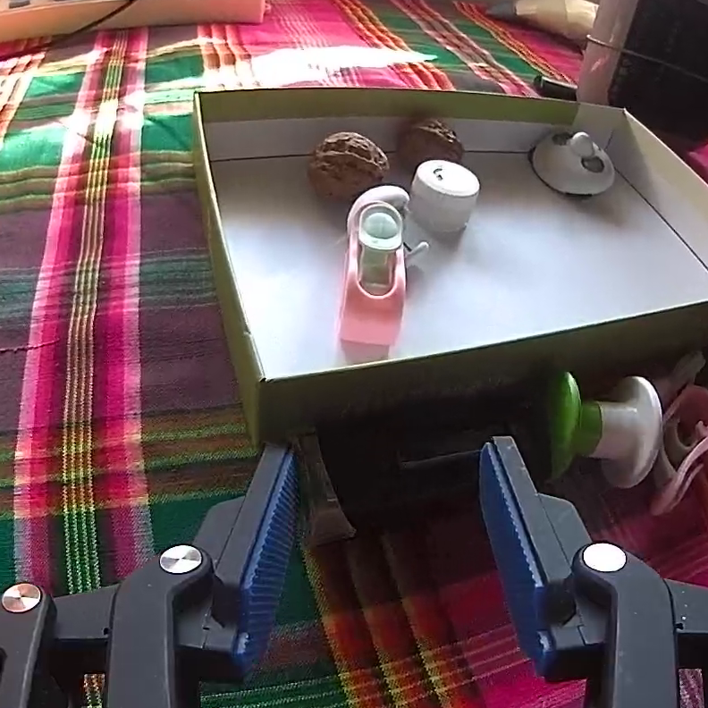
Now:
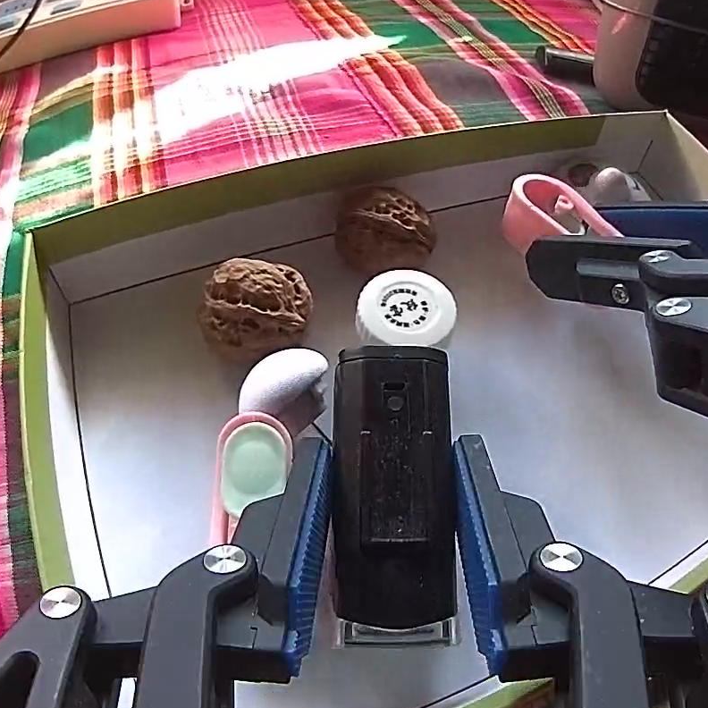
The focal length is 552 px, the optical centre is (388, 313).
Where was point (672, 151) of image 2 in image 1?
[629, 140]
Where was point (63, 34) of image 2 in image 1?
[169, 8]
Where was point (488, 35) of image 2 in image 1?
[498, 64]
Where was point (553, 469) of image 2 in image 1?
[541, 292]
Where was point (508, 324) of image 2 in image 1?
[509, 215]
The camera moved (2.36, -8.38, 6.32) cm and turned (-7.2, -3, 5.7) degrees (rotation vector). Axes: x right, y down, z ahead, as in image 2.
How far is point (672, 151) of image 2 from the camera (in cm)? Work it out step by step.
In image 1: (629, 140)
Lens distortion: too large to triangulate
Estimated depth ≈ 20.3 cm
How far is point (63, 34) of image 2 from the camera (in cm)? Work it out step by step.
In image 1: (169, 8)
Lens distortion: too large to triangulate
Estimated depth ≈ 24.9 cm
